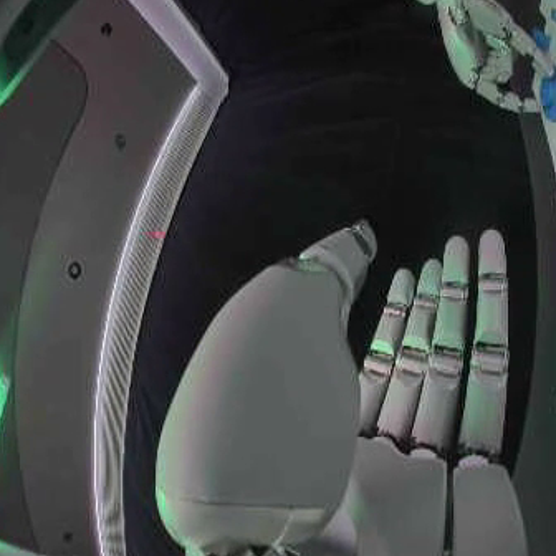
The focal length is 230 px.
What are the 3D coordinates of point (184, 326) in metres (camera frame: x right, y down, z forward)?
(-0.390, 0.152, 0.896)

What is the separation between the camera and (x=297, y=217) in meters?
0.720

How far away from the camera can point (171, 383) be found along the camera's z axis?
86.0 cm

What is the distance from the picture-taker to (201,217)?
1.081m

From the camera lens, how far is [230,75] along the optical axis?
173.0 cm

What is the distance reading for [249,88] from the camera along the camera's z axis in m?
1.373

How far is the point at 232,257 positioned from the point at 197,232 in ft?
1.038

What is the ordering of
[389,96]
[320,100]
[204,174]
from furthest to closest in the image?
[204,174] → [320,100] → [389,96]

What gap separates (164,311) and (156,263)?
0.316m

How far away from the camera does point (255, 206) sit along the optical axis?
863mm

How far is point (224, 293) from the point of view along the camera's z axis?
0.829 metres

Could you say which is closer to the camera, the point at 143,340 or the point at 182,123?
the point at 143,340

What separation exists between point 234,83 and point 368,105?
135.9 cm

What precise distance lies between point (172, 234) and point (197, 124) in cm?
75.6

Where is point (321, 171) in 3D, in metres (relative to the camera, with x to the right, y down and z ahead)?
(0.138, -0.290, 0.725)

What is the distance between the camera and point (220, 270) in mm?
861

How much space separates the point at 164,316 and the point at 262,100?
3.477 ft

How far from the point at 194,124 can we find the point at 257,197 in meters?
1.059

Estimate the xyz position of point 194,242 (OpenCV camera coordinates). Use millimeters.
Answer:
(-394, -136, 1040)

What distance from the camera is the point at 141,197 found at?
1.272m

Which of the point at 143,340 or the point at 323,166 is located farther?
the point at 143,340

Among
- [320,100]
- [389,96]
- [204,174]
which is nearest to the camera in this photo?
[389,96]

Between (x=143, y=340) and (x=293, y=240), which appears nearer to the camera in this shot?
(x=293, y=240)
